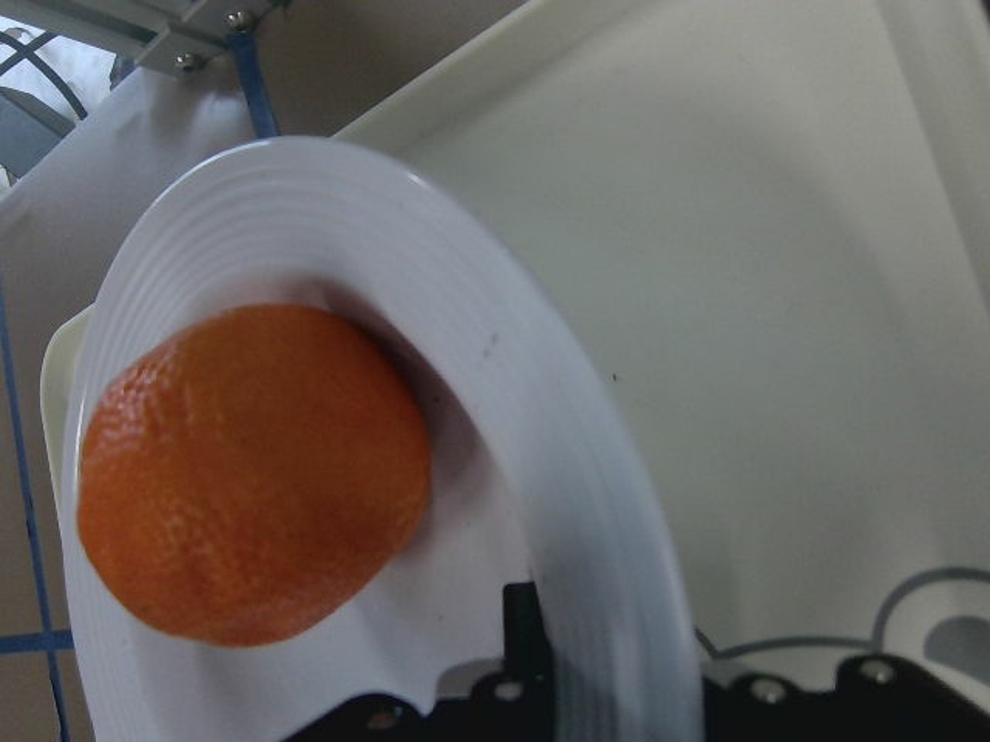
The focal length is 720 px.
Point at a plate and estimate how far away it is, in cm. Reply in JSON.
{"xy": [545, 498], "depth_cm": 11.7}
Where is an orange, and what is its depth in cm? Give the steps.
Location: (256, 456)
Endpoints: (103, 578), (397, 372)
Apparent span = √((397 − 103)² + (578 − 372)²) = 359 px
True span ≈ 7.3 cm
Depth = focal length × true span ÷ apparent span = 720 × 7.3 ÷ 359 = 14.6 cm
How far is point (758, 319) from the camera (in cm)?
16.0
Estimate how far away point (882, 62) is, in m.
0.144
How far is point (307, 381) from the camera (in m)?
0.151
